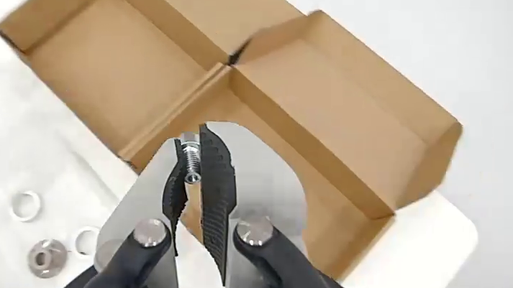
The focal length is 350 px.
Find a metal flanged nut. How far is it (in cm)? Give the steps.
Pixel: (46, 256)
Opposite edges: (48, 240), (48, 278)
Apparent size = 278 - 240 = 38 px
True size ≈ 5.4 cm
Depth = focal length * true size / apparent size = 350 * 5.4 / 38 = 49.7 cm
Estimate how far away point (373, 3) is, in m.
1.42
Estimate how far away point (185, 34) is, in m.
0.57
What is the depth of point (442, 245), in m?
0.50
